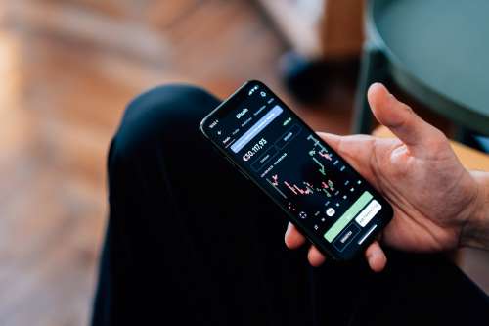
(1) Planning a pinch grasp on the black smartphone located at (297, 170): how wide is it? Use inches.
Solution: 2.5 in
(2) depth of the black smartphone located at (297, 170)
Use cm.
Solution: 59.0 cm
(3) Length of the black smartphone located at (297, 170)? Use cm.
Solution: 13.5 cm
